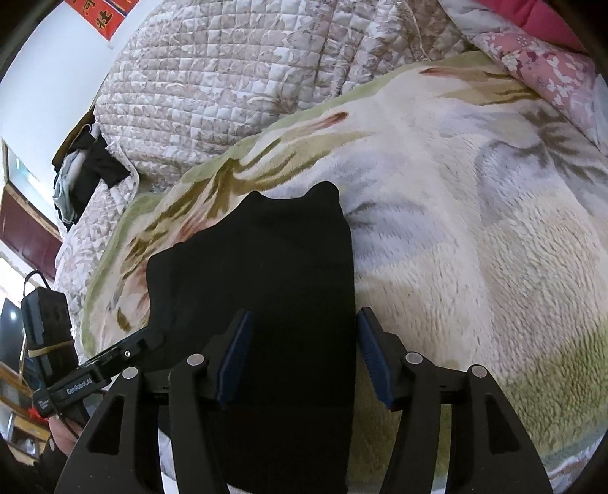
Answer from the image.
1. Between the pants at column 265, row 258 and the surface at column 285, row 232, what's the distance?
0.023 meters
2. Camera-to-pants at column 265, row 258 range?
0.154 meters
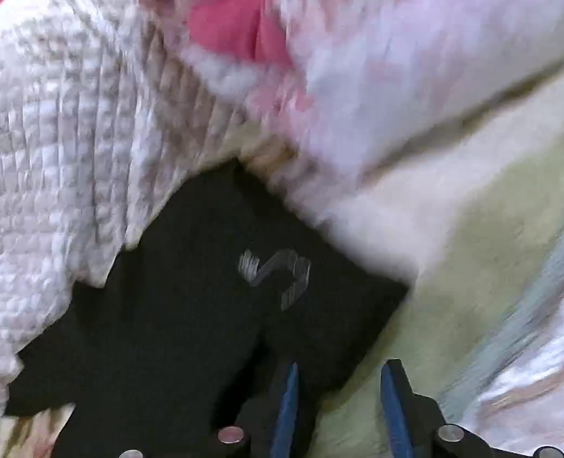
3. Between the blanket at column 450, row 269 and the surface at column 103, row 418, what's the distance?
0.305 meters
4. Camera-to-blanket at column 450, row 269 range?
0.148 meters
